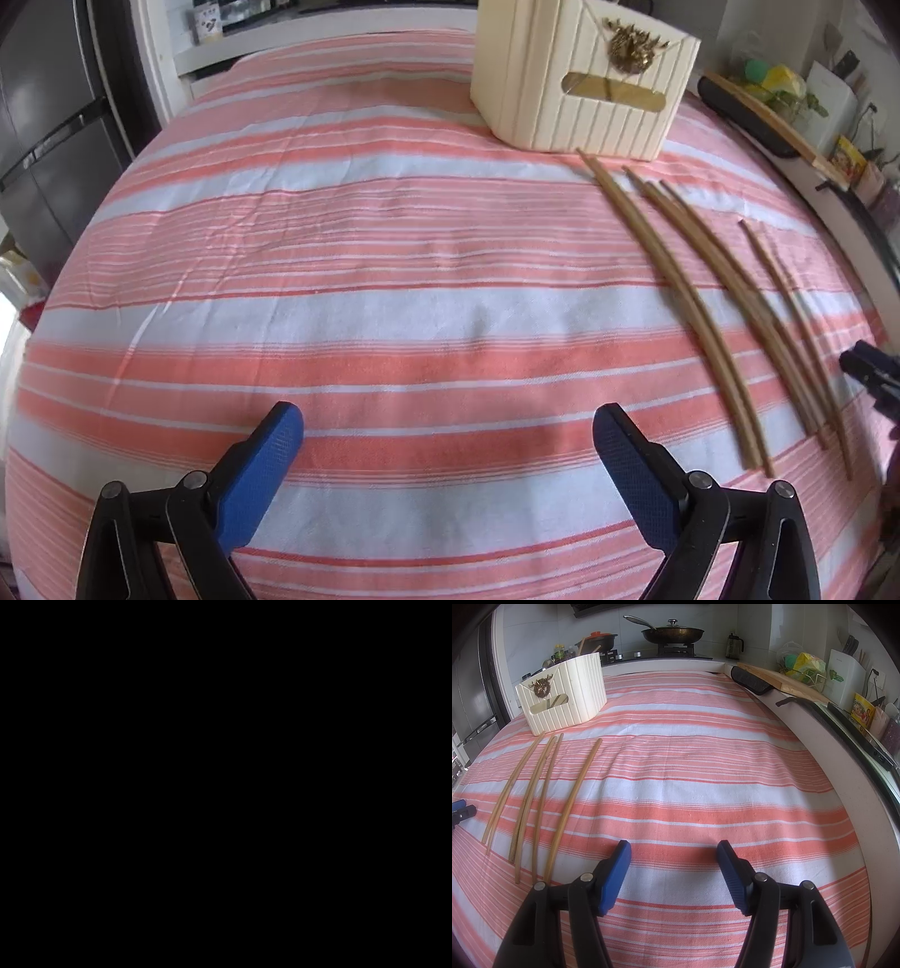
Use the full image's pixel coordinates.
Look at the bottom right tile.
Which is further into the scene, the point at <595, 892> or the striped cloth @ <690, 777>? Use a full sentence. Of the point at <595, 892> and the striped cloth @ <690, 777>, the one sitting further away is the striped cloth @ <690, 777>.
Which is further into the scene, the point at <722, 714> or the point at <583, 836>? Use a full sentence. Of the point at <722, 714> and the point at <583, 836>, the one sitting further away is the point at <722, 714>.
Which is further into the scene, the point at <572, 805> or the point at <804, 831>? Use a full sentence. Of the point at <572, 805> and the point at <804, 831>, the one sitting further away is the point at <572, 805>.
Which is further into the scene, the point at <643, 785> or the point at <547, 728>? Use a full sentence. Of the point at <643, 785> and the point at <547, 728>, the one sitting further away is the point at <547, 728>.
